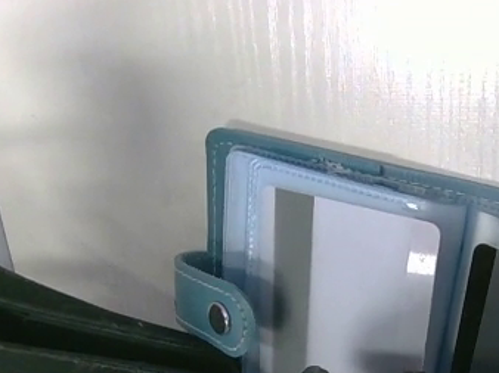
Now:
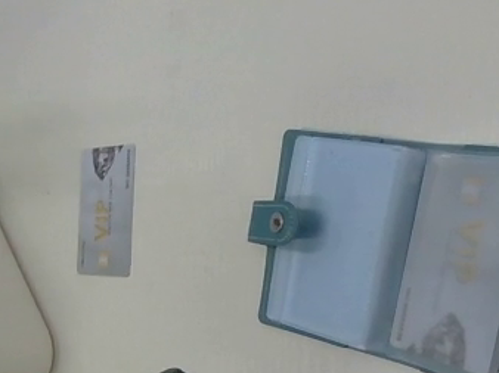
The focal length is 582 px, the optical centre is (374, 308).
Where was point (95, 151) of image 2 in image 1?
out of view
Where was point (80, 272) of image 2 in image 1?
out of view
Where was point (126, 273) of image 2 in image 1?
hidden
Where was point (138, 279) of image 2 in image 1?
hidden
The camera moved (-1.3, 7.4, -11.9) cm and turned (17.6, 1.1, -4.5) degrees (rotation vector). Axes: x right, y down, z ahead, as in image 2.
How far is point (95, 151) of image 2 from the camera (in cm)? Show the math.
In image 1: out of view, so can't triangulate
Depth ≈ 38.4 cm
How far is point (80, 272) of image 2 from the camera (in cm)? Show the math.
In image 1: out of view, so can't triangulate
Depth ≈ 39.3 cm
